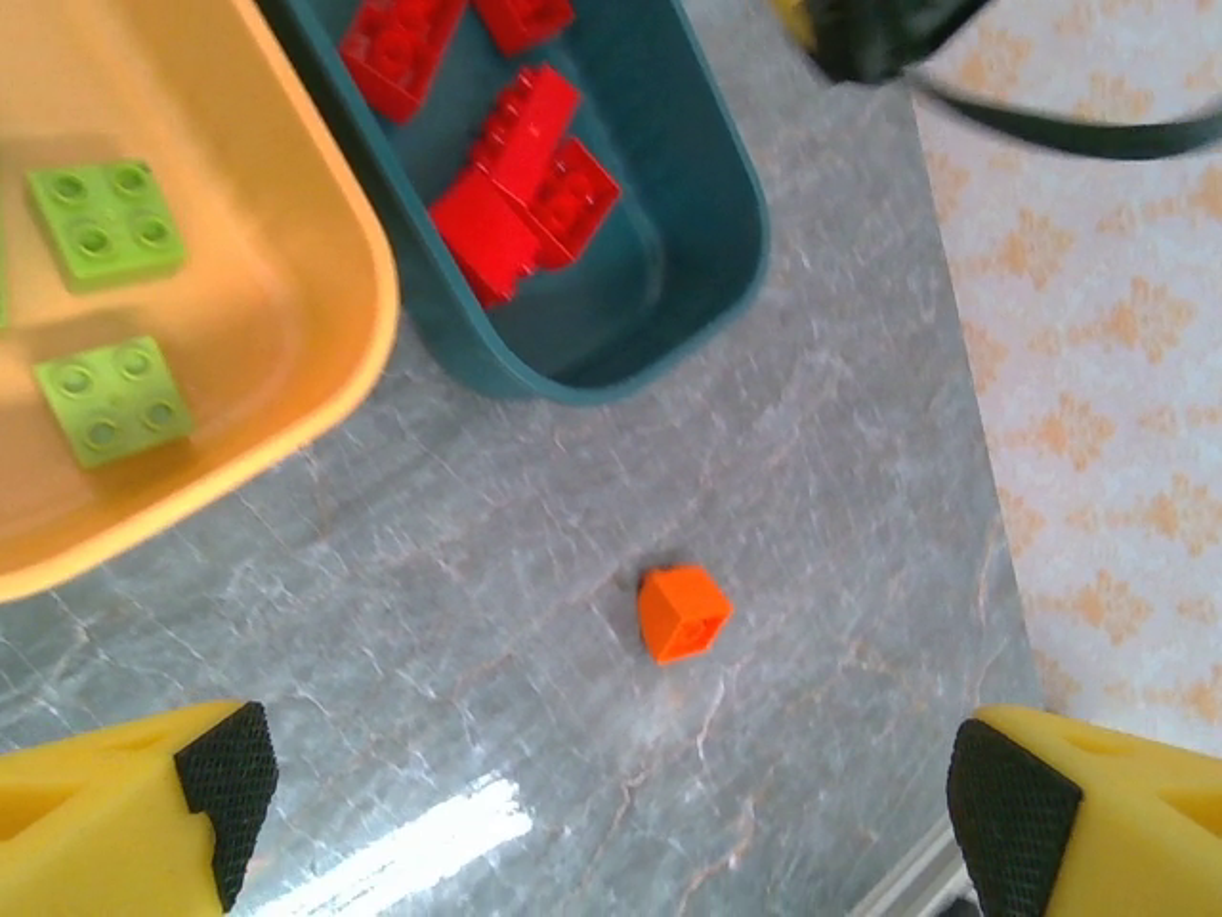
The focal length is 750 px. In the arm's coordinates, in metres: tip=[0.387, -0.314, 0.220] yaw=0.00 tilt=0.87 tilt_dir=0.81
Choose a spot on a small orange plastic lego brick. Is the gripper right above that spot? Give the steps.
Small orange plastic lego brick: at (684, 610)
Going straight down, the gripper lands at: (236, 631)
Error right in the picture ≈ 0.176 m
Error up in the picture ≈ 0.001 m
Picture right, in the arm's axes = (cos(yaw), sin(yaw)) = (cos(0.00), sin(0.00)) = (1.000, 0.000)
Picture up, in the arm's axes = (-sin(yaw), cos(yaw)) = (0.000, 1.000)
Move = error right × picture right + error up × picture up = 0.176 × (1.000, 0.000) + 0.001 × (0.000, 1.000) = (0.176, 0.001) m
Target = tip + move = (0.387, -0.314) + (0.176, 0.001) = (0.563, -0.313) m
Distance to move = √(0.176² + 0.001²) = 0.176 m
Lined up (within 0.02 m)? 0.176 ≥ 0.02, so no
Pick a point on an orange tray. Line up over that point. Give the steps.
Orange tray: at (273, 325)
Going straight down, the gripper lands at: (236, 631)
Error right in the picture ≈ 0.005 m
Error up in the picture ≈ 0.106 m
Picture right, in the arm's axes = (cos(yaw), sin(yaw)) = (cos(0.00), sin(0.00)) = (1.000, 0.000)
Picture up, in the arm's axes = (-sin(yaw), cos(yaw)) = (0.000, 1.000)
Move = error right × picture right + error up × picture up = 0.005 × (1.000, 0.000) + 0.106 × (0.000, 1.000) = (0.005, 0.106) m
Target = tip + move = (0.387, -0.314) + (0.005, 0.106) = (0.392, -0.208) m
Distance to move = √(0.005² + 0.106²) = 0.106 m
Already lined up (within 0.02 m)? 0.106 ≥ 0.02, so no
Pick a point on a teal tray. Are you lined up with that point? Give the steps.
Teal tray: at (673, 266)
Going straight down, the gripper lands at: (236, 631)
Error right in the picture ≈ 0.184 m
Error up in the picture ≈ 0.165 m
Picture right, in the arm's axes = (cos(yaw), sin(yaw)) = (cos(0.00), sin(0.00)) = (1.000, 0.000)
Picture up, in the arm's axes = (-sin(yaw), cos(yaw)) = (0.000, 1.000)
Move = error right × picture right + error up × picture up = 0.184 × (1.000, 0.000) + 0.165 × (0.000, 1.000) = (0.184, 0.165) m
Target = tip + move = (0.387, -0.314) + (0.184, 0.165) = (0.571, -0.149) m
Distance to move = √(0.184² + 0.165²) = 0.247 m
Lined up (within 0.02 m)? 0.247 ≥ 0.02, so no
